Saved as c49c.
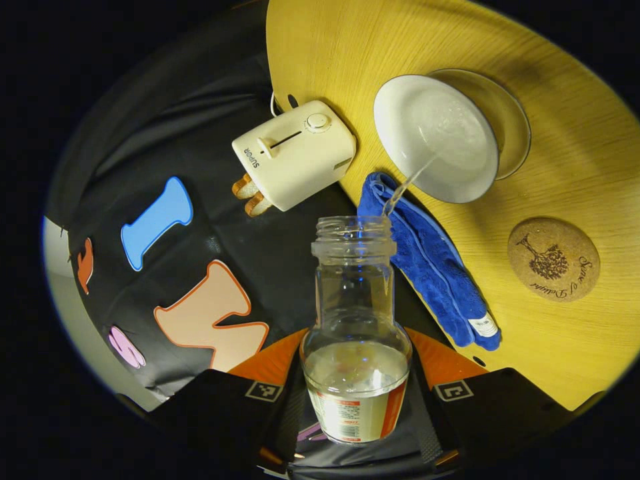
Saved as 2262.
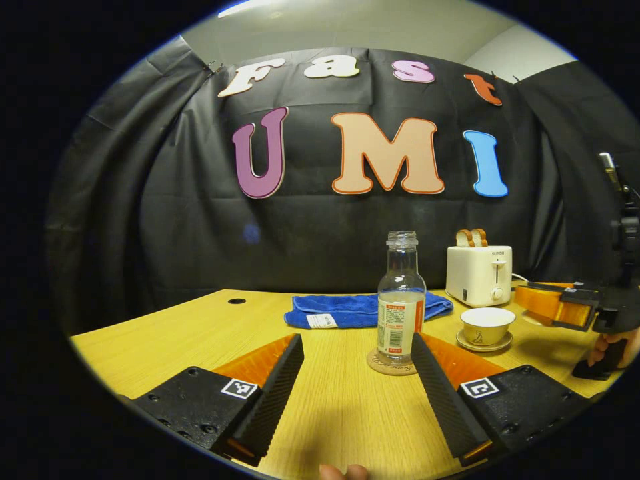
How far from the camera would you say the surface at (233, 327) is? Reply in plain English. The surface at (233, 327) sits about 14.4 inches away.
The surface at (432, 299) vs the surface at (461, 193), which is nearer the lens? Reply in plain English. It looks like the surface at (432, 299) is nearer.
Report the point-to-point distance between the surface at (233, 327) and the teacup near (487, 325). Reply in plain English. I'd say 16.8 inches.
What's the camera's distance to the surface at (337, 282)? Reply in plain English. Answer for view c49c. It's 3.7 inches away.
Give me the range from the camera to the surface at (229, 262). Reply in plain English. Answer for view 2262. Its depth is about 26.8 inches.
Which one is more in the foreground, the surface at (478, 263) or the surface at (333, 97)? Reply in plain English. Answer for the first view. Looks like the surface at (478, 263).
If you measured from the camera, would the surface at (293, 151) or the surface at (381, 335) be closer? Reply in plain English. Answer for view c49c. The surface at (381, 335) is closer to the camera.
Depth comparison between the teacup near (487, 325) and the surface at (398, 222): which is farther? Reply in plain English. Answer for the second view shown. The surface at (398, 222) is farther.
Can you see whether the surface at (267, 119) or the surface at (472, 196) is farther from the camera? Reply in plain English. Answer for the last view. I think the surface at (267, 119).
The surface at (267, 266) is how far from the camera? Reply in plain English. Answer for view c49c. 17.3 inches or so.
